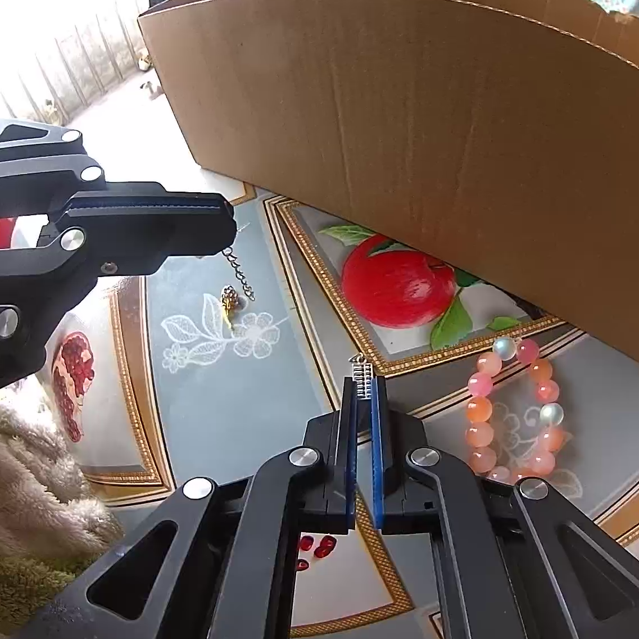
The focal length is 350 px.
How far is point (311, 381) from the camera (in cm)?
14.8
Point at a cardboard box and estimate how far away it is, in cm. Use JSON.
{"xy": [535, 137], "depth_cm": 8.5}
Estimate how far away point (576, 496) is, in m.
0.118
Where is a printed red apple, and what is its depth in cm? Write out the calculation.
Pixel: (395, 288)
Edges: (343, 264), (447, 308)
Span in the image = √((447 - 343)² + (308 - 264)²) = 113 px
Physical span ≈ 5.6 cm
Depth = focal length × physical span / span in the image = 350 × 5.6 / 113 = 17.3 cm
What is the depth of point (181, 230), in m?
0.100
